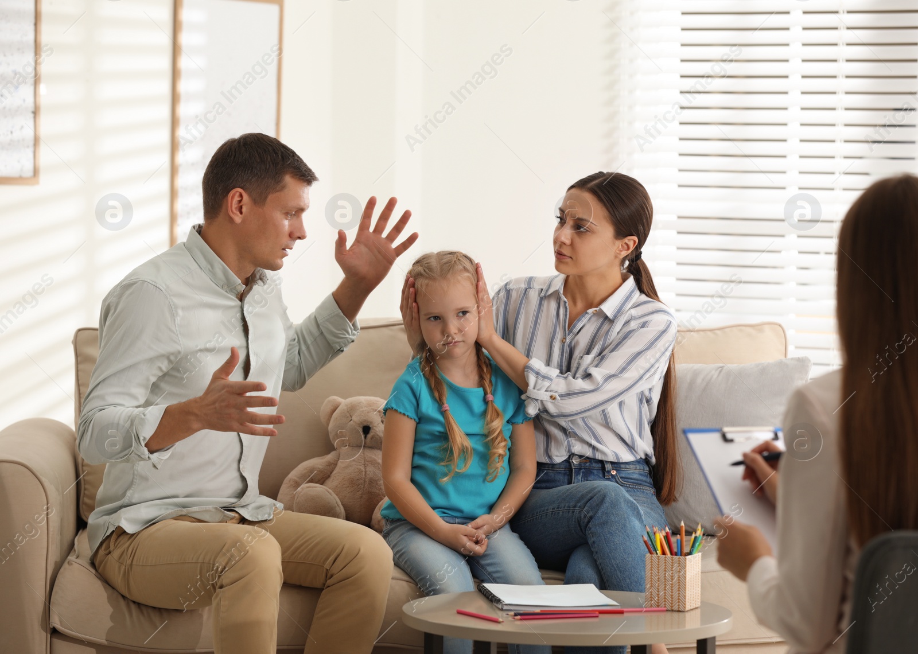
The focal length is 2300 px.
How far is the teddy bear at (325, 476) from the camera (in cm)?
423.9
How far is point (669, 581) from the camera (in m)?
3.695
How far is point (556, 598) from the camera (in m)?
3.699
